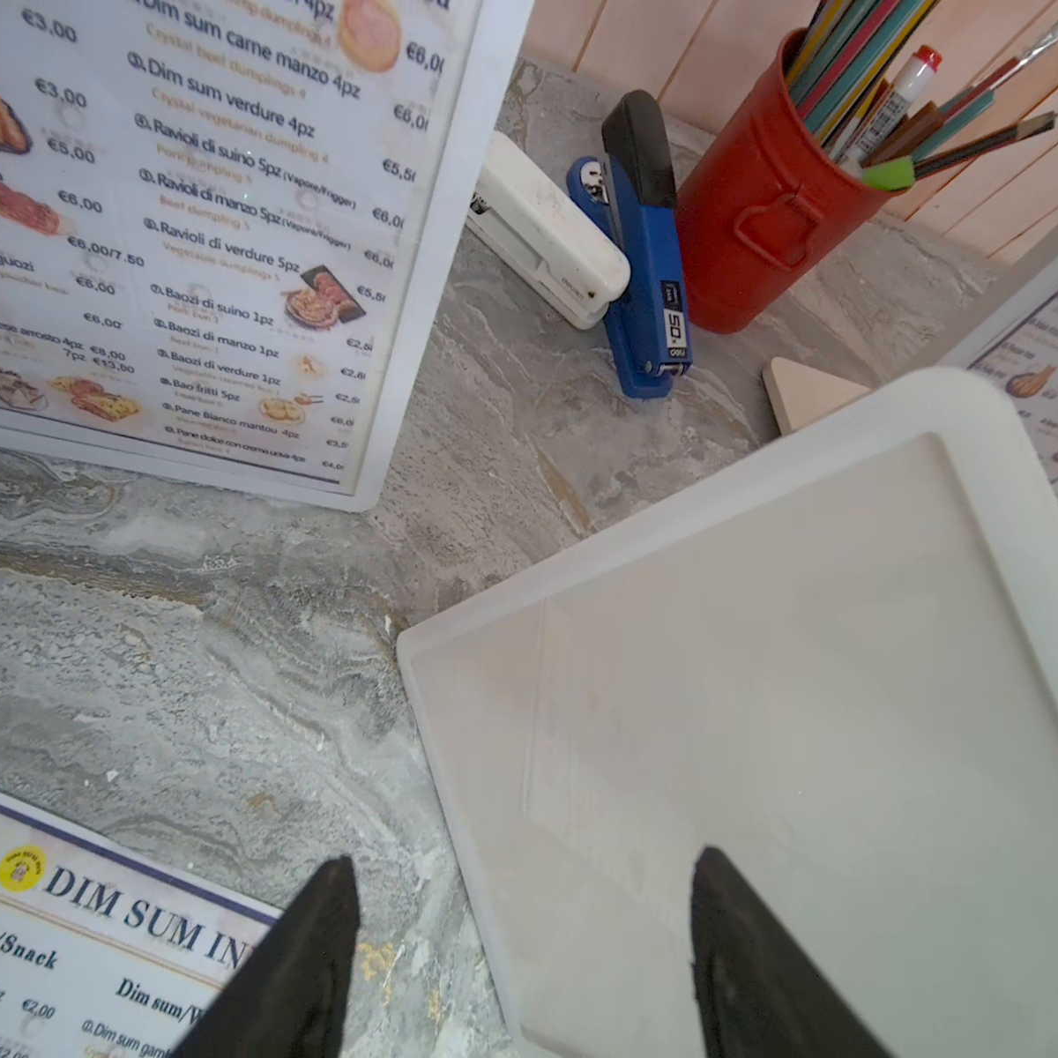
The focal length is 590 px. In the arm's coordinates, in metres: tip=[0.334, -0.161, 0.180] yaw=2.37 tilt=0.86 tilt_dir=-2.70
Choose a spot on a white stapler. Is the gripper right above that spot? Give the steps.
White stapler: pixel (529, 222)
Where the gripper would land: (368, 802)
Error right in the image ~ 0.056 m
Error up in the image ~ 0.261 m
Image right, in the arm's axes = (cos(yaw), sin(yaw)) = (cos(2.37), sin(2.37)) = (-0.717, 0.697)
Image up, in the arm's axes = (-sin(yaw), cos(yaw)) = (-0.697, -0.717)
Move = error right * image right + error up * image up = 0.056 * (-0.717, 0.697) + 0.261 * (-0.697, -0.717) = (-0.222, -0.148) m
Goal = tip + move = (0.334, -0.161) + (-0.222, -0.148) = (0.112, -0.309) m
Distance to move = sqrt((-0.222)**2 + (-0.148)**2) = 0.267 m
Lined up (within 0.02 m)? 0.267 >= 0.02, so no
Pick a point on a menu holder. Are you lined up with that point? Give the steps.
Menu holder: pixel (122, 214)
Where the gripper would land: (368, 802)
Error right in the image ~ -0.091 m
Error up in the image ~ 0.145 m
Image right, in the arm's axes = (cos(yaw), sin(yaw)) = (cos(2.37), sin(2.37)) = (-0.717, 0.697)
Image up, in the arm's axes = (-sin(yaw), cos(yaw)) = (-0.697, -0.717)
Move = error right * image right + error up * image up = -0.091 * (-0.717, 0.697) + 0.145 * (-0.697, -0.717) = (-0.036, -0.167) m
Goal = tip + move = (0.334, -0.161) + (-0.036, -0.167) = (0.298, -0.328) m
Distance to move = sqrt((-0.036)**2 + (-0.167)**2) = 0.171 m
Lined up (within 0.02 m)? 0.171 >= 0.02, so no
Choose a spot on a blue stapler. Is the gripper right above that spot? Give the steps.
Blue stapler: pixel (622, 189)
Where the gripper would land: (368, 802)
Error right in the image ~ 0.109 m
Error up in the image ~ 0.295 m
Image right, in the arm's axes = (cos(yaw), sin(yaw)) = (cos(2.37), sin(2.37)) = (-0.717, 0.697)
Image up, in the arm's axes = (-sin(yaw), cos(yaw)) = (-0.697, -0.717)
Move = error right * image right + error up * image up = 0.109 * (-0.717, 0.697) + 0.295 * (-0.697, -0.717) = (-0.284, -0.136) m
Goal = tip + move = (0.334, -0.161) + (-0.284, -0.136) = (0.050, -0.297) m
Distance to move = sqrt((-0.284)**2 + (-0.136)**2) = 0.315 m
Lined up (within 0.02 m)? 0.315 >= 0.02, so no
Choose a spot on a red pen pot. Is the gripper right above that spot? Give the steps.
Red pen pot: pixel (770, 204)
Where the gripper would land: (368, 802)
Error right in the image ~ 0.167 m
Error up in the image ~ 0.264 m
Image right, in the arm's axes = (cos(yaw), sin(yaw)) = (cos(2.37), sin(2.37)) = (-0.717, 0.697)
Image up, in the arm's axes = (-sin(yaw), cos(yaw)) = (-0.697, -0.717)
Move = error right * image right + error up * image up = 0.167 * (-0.717, 0.697) + 0.264 * (-0.697, -0.717) = (-0.304, -0.073) m
Goal = tip + move = (0.334, -0.161) + (-0.304, -0.073) = (0.030, -0.234) m
Distance to move = sqrt((-0.304)**2 + (-0.073)**2) = 0.313 m
Lined up (within 0.02 m)? 0.313 >= 0.02, so no
